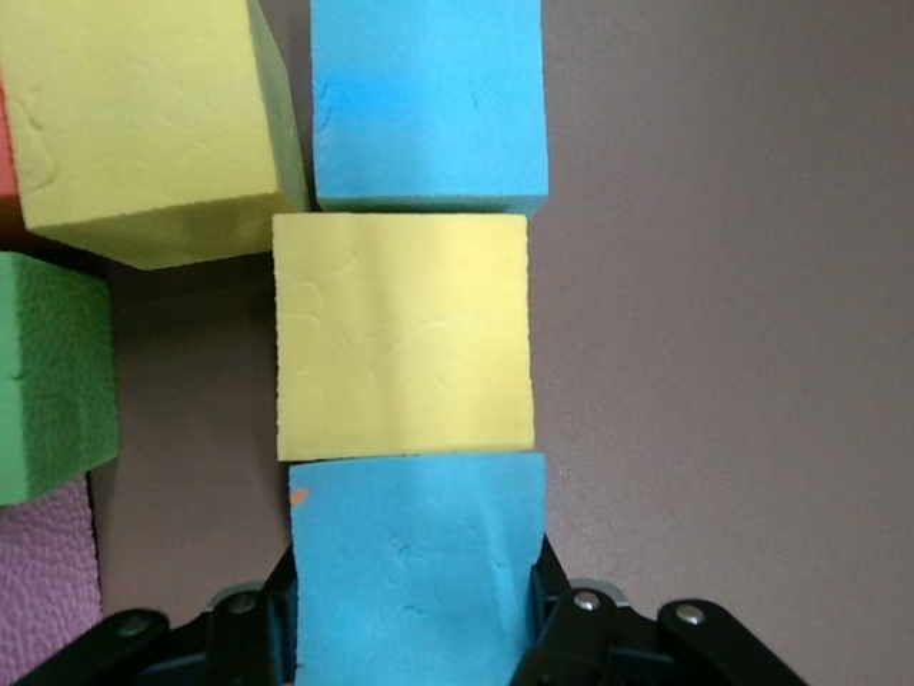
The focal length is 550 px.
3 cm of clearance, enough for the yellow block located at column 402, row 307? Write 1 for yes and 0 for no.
0
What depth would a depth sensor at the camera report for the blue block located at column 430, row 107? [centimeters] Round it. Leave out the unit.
14
